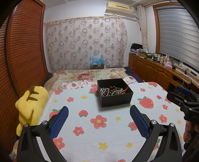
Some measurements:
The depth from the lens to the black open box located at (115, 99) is 0.280 metres.
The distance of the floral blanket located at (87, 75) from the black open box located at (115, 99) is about 1.008 metres.
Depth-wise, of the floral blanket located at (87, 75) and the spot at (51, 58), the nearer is the floral blanket located at (87, 75).
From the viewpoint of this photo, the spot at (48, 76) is 1.050 metres away.
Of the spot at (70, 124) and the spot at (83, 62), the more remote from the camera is the spot at (83, 62).
